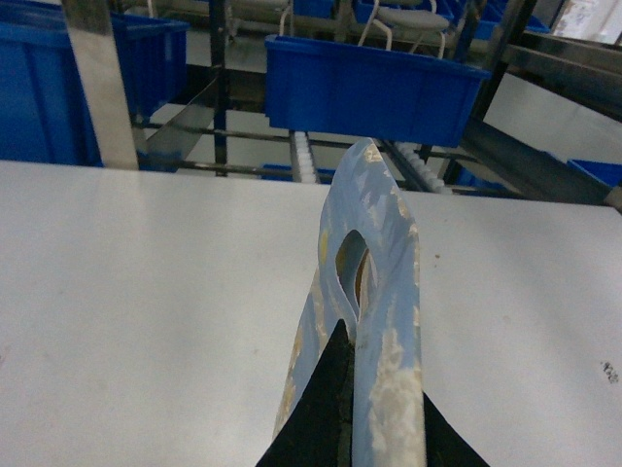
Camera-to-pixel (467,425) range?

10.7 inches

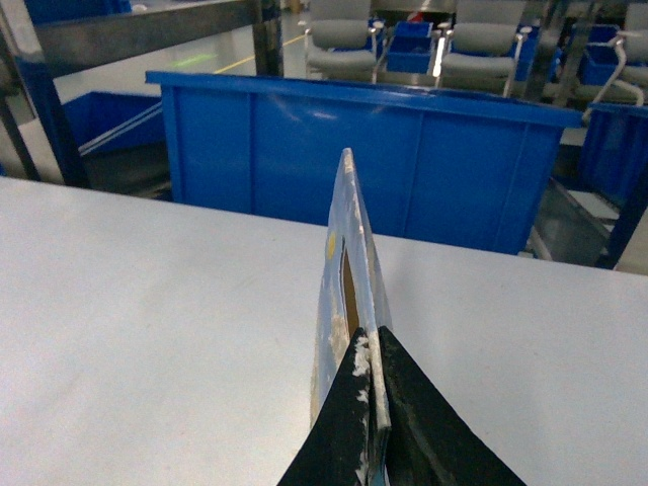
Camera-to-pixel (233,294) range?

13.3 inches

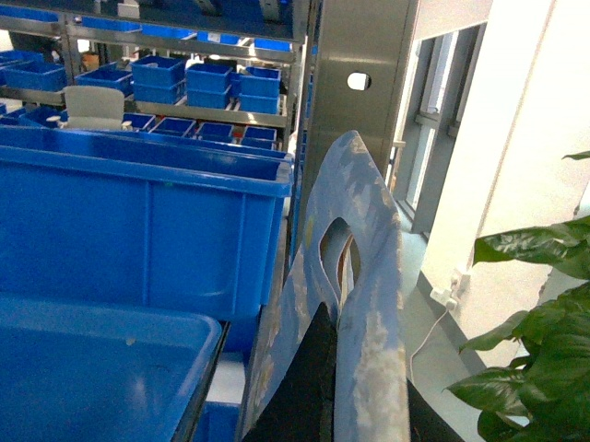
Camera-to-pixel (577,206) range?

40.8 inches

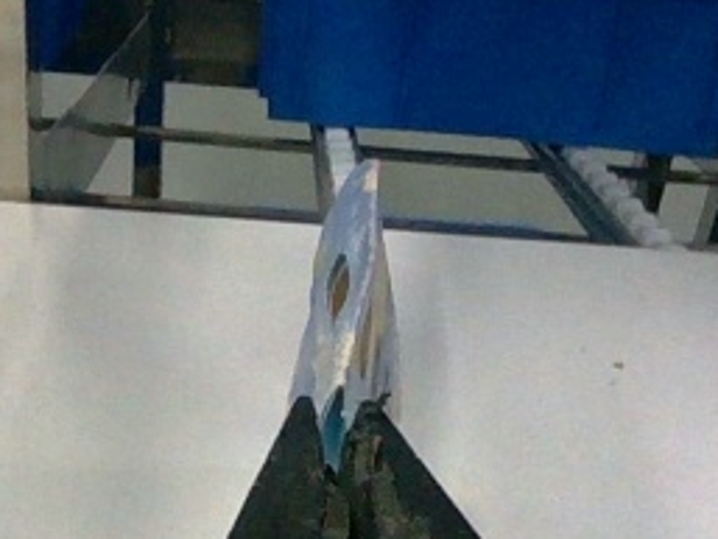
Camera-to-pixel (713,529) range?

19.6 inches

